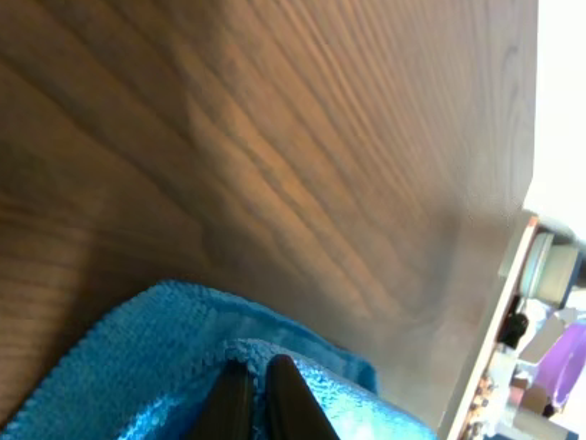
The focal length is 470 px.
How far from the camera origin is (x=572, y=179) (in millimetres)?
930

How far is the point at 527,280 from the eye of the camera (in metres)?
1.294

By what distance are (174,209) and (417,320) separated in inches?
14.77

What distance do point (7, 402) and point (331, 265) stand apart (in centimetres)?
17.0

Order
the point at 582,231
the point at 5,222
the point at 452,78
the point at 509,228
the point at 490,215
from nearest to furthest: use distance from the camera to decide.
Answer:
the point at 5,222, the point at 452,78, the point at 490,215, the point at 509,228, the point at 582,231

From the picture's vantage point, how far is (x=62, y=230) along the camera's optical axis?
110mm

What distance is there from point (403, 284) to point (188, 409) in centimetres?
29.1

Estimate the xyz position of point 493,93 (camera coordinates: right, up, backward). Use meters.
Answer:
(0.184, 0.117, -0.444)

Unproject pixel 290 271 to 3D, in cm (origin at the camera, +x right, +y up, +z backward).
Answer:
(-0.2, -2.4, -21.5)

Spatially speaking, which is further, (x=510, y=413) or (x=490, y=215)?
(x=510, y=413)

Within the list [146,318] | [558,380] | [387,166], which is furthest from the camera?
[558,380]

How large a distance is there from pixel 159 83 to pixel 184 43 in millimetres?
14

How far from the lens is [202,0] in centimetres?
12.5

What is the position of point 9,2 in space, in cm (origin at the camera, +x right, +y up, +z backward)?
(-5.5, 4.3, -8.5)

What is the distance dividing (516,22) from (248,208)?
0.387m

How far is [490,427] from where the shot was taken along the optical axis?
133.7cm

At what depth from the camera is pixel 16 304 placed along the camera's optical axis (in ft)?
0.345

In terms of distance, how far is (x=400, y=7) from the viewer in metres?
0.229

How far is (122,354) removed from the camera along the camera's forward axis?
123 millimetres

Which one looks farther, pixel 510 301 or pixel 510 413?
pixel 510 413

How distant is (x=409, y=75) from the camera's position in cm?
26.4

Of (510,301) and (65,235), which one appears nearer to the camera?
(65,235)

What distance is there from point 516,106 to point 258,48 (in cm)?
50.6
